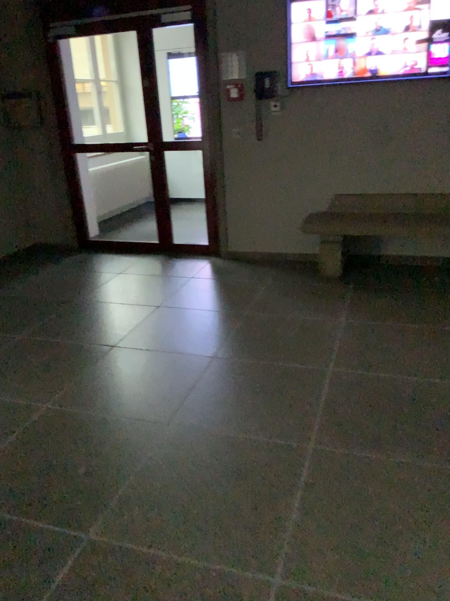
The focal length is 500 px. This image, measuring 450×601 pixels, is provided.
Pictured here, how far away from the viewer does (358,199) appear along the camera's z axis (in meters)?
4.25

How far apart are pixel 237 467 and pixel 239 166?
3.12m

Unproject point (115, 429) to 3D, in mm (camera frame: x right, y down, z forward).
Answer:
(-520, 646, 2369)

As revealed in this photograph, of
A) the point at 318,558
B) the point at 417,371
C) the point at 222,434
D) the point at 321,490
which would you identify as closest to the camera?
the point at 318,558

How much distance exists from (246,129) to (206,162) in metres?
0.51

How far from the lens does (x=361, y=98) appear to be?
4.00 meters

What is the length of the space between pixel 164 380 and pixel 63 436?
2.08 feet

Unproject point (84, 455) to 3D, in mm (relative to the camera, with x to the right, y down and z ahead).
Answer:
(-618, 713, 2199)

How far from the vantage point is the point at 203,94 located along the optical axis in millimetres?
4488

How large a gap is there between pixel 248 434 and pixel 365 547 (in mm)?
744

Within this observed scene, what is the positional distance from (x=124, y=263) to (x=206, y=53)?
2.04m

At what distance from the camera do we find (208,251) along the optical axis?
16.3 feet

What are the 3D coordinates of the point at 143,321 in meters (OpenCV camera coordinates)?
(-0.58, 0.20, 3.55)

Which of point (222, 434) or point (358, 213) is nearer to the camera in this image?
point (222, 434)

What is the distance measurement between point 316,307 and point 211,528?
208cm

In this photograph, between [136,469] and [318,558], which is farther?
[136,469]

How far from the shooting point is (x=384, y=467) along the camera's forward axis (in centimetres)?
201

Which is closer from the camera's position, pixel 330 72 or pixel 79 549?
pixel 79 549

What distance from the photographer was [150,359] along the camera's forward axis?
301cm

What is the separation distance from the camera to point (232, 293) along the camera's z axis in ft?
13.0

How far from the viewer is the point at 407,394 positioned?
2.46 meters

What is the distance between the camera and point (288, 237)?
181 inches

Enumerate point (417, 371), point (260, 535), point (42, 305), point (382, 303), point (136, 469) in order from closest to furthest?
point (260, 535)
point (136, 469)
point (417, 371)
point (382, 303)
point (42, 305)
